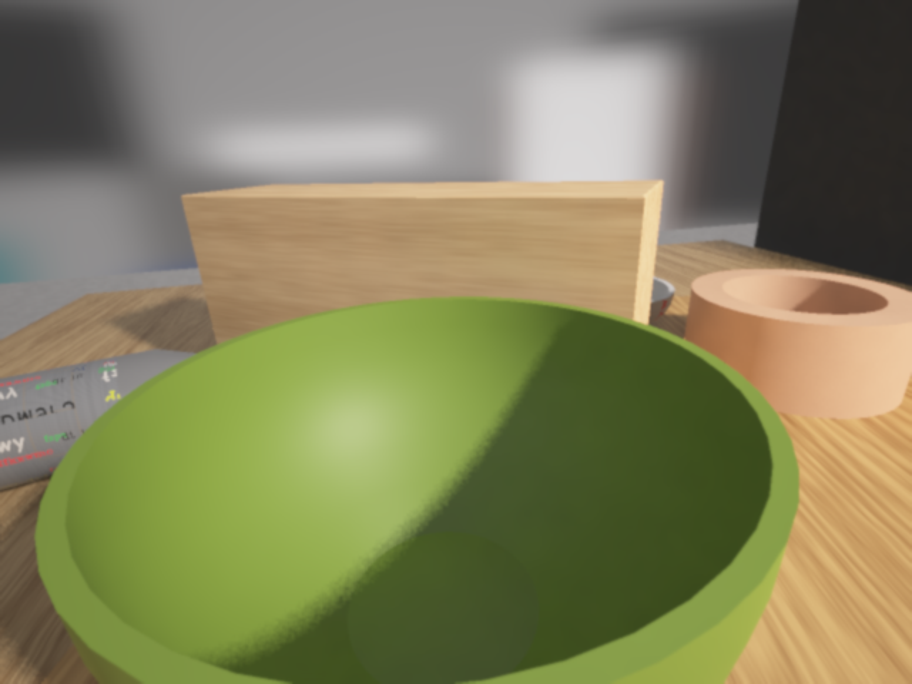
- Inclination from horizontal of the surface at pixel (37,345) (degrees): 0
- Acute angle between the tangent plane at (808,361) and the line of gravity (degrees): 0
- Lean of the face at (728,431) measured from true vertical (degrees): 5
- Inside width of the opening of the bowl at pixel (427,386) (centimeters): 14.7
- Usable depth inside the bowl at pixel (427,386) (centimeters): 7.3
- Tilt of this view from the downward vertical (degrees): 68
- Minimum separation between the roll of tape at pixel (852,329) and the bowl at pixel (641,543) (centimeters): 11.8
